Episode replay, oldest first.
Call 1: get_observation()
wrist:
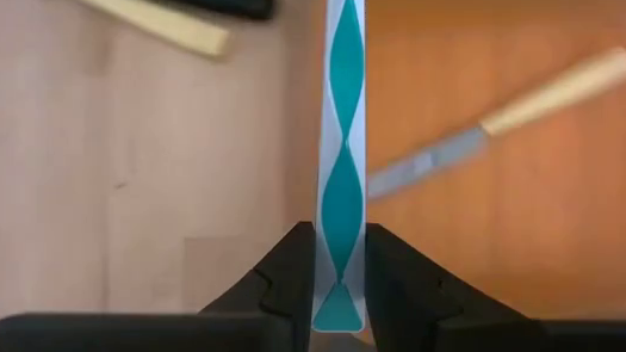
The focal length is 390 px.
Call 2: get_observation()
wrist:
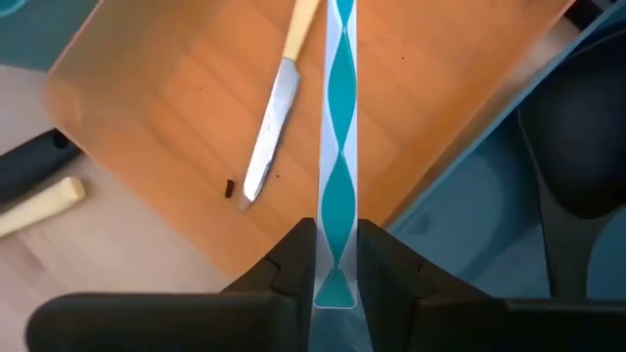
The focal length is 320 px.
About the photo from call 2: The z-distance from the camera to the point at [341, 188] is 0.097 m.
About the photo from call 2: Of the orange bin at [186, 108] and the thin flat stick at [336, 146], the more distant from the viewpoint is the orange bin.
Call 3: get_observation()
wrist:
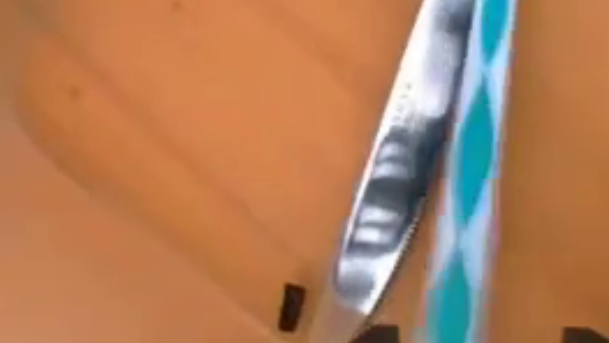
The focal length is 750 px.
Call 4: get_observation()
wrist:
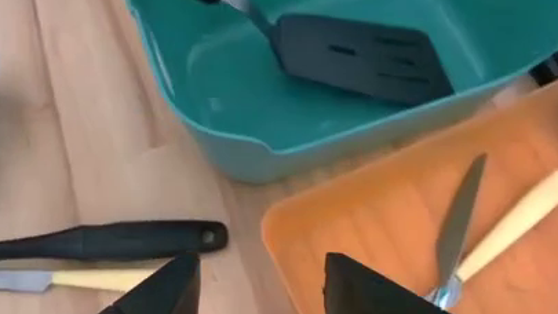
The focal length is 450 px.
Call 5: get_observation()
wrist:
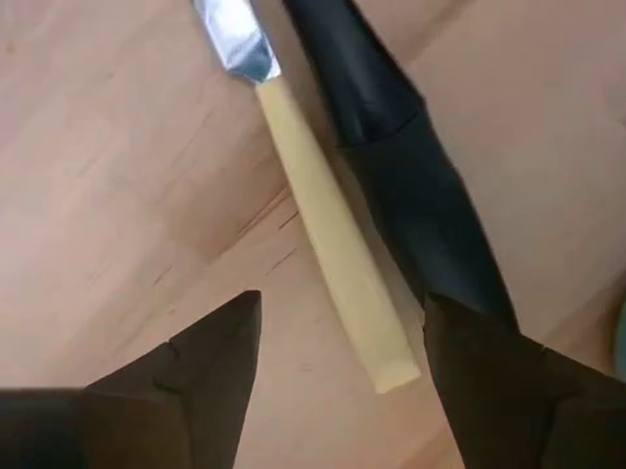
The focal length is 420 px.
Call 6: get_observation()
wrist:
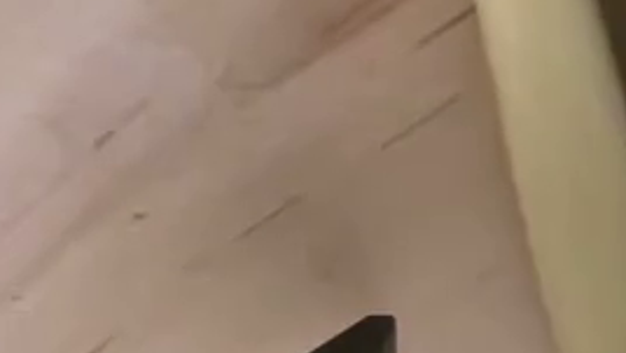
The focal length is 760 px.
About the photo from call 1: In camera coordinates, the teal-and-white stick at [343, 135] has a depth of 0.097 m.
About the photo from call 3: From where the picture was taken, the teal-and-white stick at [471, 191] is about 0.162 m away.
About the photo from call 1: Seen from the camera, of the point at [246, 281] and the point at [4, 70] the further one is the point at [4, 70].
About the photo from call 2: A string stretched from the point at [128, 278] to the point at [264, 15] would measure 0.218 m.
